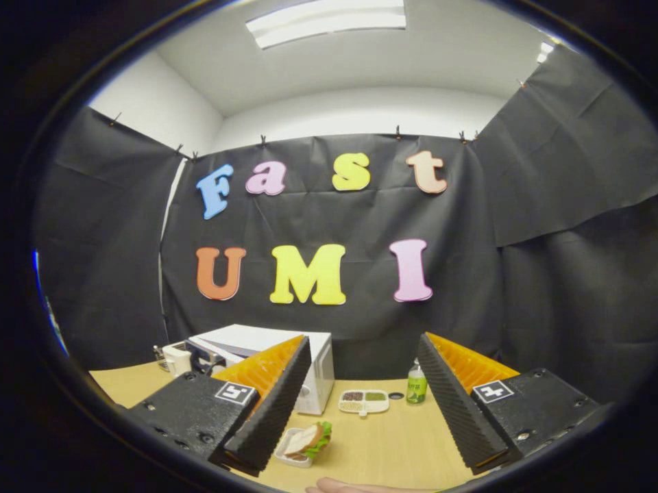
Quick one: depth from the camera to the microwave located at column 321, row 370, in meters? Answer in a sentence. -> From the viewpoint of this photo, the microwave located at column 321, row 370 is 0.536 meters away.
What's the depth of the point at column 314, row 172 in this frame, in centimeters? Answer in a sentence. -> In this image, the depth of the point at column 314, row 172 is roughly 107.5 centimeters.
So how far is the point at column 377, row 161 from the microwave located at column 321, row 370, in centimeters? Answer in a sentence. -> The distance of the point at column 377, row 161 from the microwave located at column 321, row 370 is about 105.8 centimeters.
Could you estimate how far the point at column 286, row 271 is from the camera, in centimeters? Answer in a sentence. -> Relative to the camera, the point at column 286, row 271 sits at a depth of 98.2 centimeters.
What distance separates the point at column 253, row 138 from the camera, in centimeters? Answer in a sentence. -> From where the picture was taken, the point at column 253, row 138 is about 158.4 centimeters away.
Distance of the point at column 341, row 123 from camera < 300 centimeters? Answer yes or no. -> yes
